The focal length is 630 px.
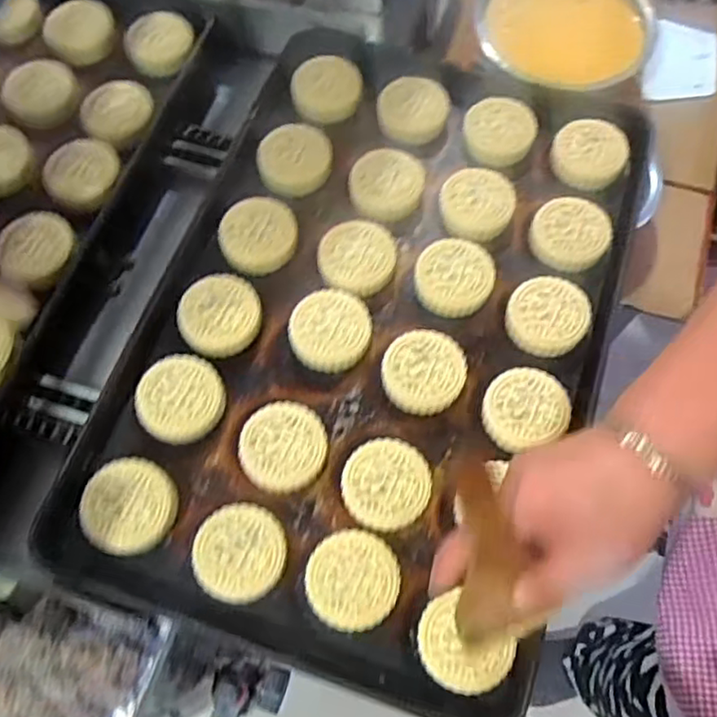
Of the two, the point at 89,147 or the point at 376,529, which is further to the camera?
the point at 89,147

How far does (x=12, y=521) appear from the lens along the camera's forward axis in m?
0.60

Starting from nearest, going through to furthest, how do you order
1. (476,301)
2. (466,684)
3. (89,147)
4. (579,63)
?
(466,684), (476,301), (89,147), (579,63)

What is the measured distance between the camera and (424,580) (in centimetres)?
50.8

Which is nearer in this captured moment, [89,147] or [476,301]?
[476,301]

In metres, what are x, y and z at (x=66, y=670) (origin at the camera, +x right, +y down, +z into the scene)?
(-0.218, 0.234, 0.472)

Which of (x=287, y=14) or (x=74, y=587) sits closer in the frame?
(x=74, y=587)

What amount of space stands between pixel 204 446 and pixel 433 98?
1.373ft

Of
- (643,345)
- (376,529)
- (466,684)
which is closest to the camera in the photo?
(466,684)

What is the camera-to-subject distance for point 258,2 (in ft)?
2.28

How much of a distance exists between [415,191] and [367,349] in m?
0.17

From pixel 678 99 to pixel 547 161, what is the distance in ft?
1.21

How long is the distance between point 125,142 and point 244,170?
0.12m

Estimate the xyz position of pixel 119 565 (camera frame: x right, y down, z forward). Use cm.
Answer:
(-19.0, 16.4, 50.2)

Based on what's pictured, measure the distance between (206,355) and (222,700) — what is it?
1.450ft

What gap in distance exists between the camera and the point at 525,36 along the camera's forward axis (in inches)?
34.85

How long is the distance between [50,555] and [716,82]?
3.289ft

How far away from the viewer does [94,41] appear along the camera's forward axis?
727 mm

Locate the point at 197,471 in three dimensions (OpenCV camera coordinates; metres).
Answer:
(-0.139, 0.098, 0.549)

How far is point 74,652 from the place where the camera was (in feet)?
1.56

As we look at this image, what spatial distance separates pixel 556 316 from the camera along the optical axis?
56.3 cm

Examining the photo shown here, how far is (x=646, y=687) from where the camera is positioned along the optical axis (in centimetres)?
66.1

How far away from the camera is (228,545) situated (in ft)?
1.62
